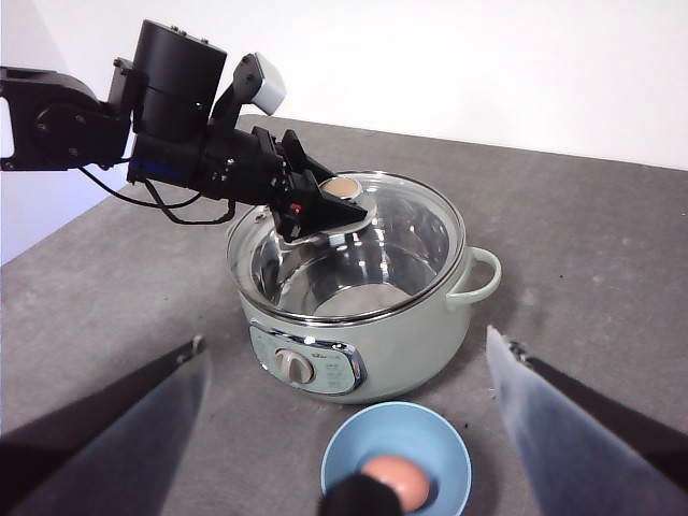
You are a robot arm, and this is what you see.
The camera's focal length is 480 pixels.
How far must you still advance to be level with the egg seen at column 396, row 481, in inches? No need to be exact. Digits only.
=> 7
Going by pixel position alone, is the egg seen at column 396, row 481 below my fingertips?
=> Yes
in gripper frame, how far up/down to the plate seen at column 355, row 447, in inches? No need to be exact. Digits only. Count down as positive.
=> 9
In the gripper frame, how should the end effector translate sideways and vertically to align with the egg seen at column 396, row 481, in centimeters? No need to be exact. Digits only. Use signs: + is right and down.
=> 4, 24
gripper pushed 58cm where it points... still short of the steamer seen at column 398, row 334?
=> No
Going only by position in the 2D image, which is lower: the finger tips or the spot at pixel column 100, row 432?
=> The spot at pixel column 100, row 432
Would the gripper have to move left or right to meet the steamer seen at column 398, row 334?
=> right
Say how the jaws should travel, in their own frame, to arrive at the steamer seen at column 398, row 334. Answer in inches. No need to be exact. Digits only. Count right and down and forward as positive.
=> 2, 6, 10
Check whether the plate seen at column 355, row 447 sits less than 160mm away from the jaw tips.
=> No
